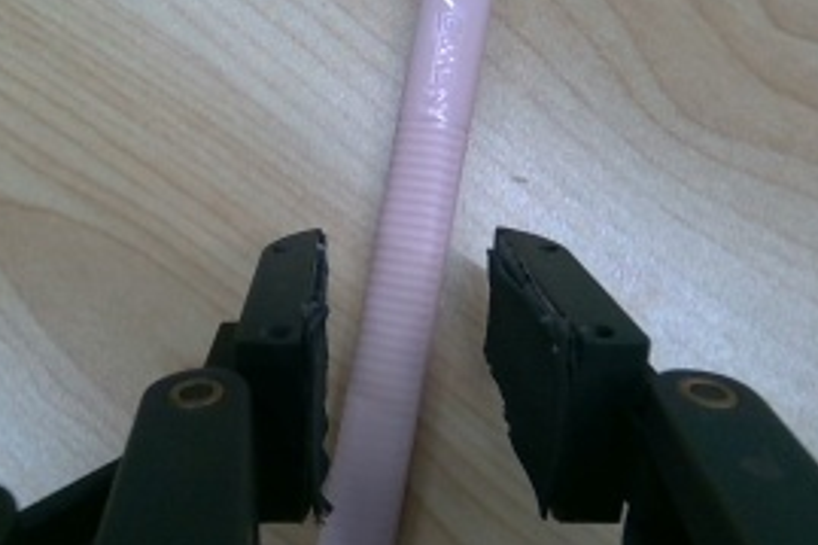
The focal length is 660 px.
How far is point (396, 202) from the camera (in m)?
0.12
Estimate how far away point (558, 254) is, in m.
0.09
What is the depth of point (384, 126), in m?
0.13
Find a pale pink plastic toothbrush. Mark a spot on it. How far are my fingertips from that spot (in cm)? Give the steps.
Where the fingertips would meet: at (403, 284), depth ≈ 11.2 cm
Pale pink plastic toothbrush: at (381, 403), depth ≈ 11.6 cm
Ahead = object depth - fingertip depth = 11.6 - 11.2 = 0.4 cm
Right of the fingertips ≈ -0.4 cm
Down from the fingertips ≈ 2.1 cm
Straight-line distance = √(ahead² + right² + down²) = √(0.4² + (-0.4)² + 2.1²) = 2.2 cm
